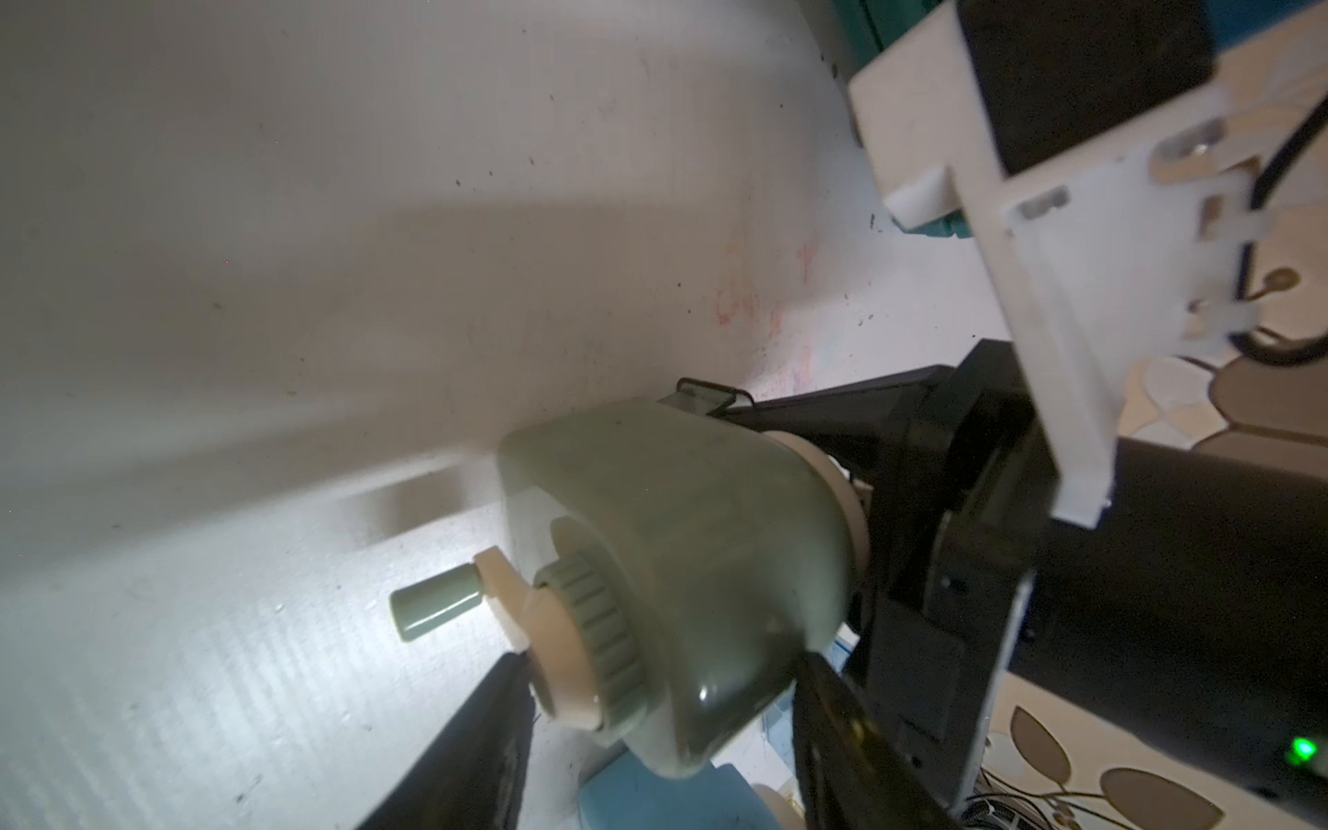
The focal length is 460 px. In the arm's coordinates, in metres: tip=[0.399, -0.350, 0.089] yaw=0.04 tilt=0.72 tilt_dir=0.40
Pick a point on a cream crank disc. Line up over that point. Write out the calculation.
Cream crank disc: pixel (567, 645)
Going straight down, the gripper lands at: (661, 676)
Gap right in the image: about -0.019 m
Gap up in the image: about 0.016 m
Image right, in the arm's axes = (cos(yaw), sin(yaw)) = (cos(0.04), sin(0.04)) = (0.999, 0.040)
Image up, in the arm's axes = (-sin(yaw), cos(yaw)) = (-0.040, 0.999)
Move = gap right * image right + gap up * image up = -0.019 * (0.999, 0.040) + 0.016 * (-0.040, 0.999) = (-0.020, 0.015) m
Target = tip + move = (0.399, -0.350) + (-0.020, 0.015) = (0.379, -0.335) m
Length of the move = sqrt((-0.020)^2 + 0.015^2) = 0.025 m
Already lined up (within 0.02 m)? 0.025 >= 0.02, so no
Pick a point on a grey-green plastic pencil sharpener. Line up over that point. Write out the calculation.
Grey-green plastic pencil sharpener: pixel (681, 538)
Going straight down, the gripper lands at: (661, 676)
Gap right in the image: about 0.001 m
Gap up in the image: about 0.030 m
Image right, in the arm's axes = (cos(yaw), sin(yaw)) = (cos(0.04), sin(0.04)) = (0.999, 0.040)
Image up, in the arm's axes = (-sin(yaw), cos(yaw)) = (-0.040, 0.999)
Move = gap right * image right + gap up * image up = 0.001 * (0.999, 0.040) + 0.030 * (-0.040, 0.999) = (0.000, 0.030) m
Target = tip + move = (0.399, -0.350) + (0.000, 0.030) = (0.399, -0.320) m
Length of the move = sqrt(0.000^2 + 0.030^2) = 0.030 m
Already lined up (within 0.02 m)? 0.030 >= 0.02, so no
